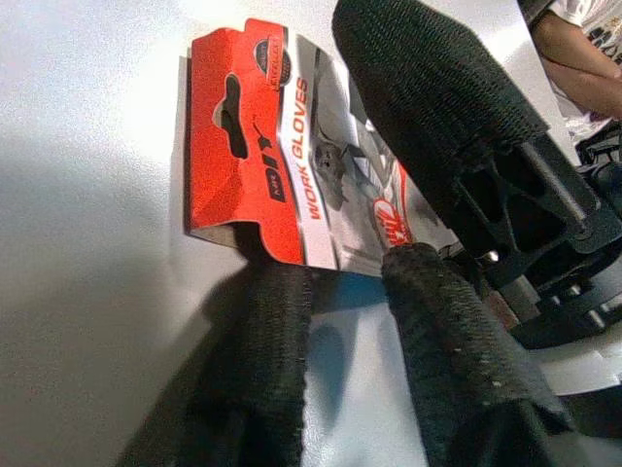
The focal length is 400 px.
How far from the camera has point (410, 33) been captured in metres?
0.092

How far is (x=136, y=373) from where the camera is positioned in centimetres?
7.5

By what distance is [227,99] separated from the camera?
0.095 metres

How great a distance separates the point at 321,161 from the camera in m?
0.118

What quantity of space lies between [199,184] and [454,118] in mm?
58

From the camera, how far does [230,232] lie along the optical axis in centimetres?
9.1

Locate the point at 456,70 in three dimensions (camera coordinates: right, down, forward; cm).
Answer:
(3.0, -3.5, 8.4)

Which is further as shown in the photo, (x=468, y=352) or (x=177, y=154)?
(x=177, y=154)

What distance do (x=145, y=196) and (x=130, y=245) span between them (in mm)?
12

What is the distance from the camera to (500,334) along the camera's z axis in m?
0.065

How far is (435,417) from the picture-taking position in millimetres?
63

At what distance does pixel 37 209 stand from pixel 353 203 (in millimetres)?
83

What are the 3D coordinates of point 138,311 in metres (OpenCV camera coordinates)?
(-0.035, 0.015, 0.078)

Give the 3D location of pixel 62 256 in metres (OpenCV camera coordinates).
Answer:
(-0.047, 0.004, 0.073)

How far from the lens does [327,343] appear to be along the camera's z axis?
108mm

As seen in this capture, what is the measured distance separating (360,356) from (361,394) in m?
0.010

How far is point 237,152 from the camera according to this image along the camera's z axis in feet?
0.297

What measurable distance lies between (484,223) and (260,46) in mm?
77

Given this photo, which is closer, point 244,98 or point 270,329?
point 270,329

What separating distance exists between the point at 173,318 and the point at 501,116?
0.080m
